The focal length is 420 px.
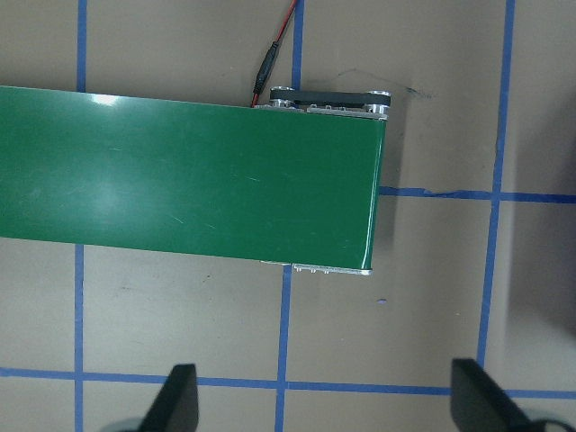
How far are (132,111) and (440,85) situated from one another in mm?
335

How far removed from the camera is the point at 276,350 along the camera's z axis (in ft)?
1.64

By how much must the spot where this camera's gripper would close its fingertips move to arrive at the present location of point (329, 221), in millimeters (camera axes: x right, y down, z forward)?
(26, -51, 257)

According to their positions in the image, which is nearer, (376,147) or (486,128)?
(376,147)

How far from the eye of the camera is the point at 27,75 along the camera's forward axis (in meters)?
0.47

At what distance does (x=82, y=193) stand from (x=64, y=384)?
9.97 inches

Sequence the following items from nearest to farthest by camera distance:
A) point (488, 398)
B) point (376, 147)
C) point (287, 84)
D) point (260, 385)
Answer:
1. point (488, 398)
2. point (376, 147)
3. point (287, 84)
4. point (260, 385)

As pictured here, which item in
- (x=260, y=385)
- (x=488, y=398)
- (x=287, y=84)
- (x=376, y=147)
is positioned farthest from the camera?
(x=260, y=385)

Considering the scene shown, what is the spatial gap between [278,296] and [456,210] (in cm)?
23.2

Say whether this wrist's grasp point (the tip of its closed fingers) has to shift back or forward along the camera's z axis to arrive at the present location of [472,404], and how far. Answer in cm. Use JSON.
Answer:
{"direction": "back", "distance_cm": 3.2}

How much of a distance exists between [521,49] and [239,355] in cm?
48.1

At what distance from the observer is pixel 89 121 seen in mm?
412

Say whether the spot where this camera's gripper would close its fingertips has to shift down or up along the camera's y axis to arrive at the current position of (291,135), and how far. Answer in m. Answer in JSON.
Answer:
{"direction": "up", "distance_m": 0.137}

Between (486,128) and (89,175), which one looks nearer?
(89,175)

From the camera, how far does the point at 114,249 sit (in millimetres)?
487

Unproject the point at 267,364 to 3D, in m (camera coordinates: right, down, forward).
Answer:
(-0.031, 0.182, 0.500)

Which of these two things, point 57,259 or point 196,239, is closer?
point 196,239

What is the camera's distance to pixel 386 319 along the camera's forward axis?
49.6 centimetres

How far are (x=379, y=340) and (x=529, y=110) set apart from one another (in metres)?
0.32

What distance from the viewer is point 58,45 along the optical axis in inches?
18.34

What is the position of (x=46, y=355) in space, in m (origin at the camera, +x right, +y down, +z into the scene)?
(-0.298, 0.172, 0.498)

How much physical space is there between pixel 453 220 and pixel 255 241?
0.776 ft

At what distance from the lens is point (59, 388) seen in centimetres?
50.3

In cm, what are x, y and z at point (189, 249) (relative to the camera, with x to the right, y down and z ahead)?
(-10.5, 3.7, 41.8)

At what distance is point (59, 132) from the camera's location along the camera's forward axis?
1.355 ft

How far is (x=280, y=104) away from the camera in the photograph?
433 mm

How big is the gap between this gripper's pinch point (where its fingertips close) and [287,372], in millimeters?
367
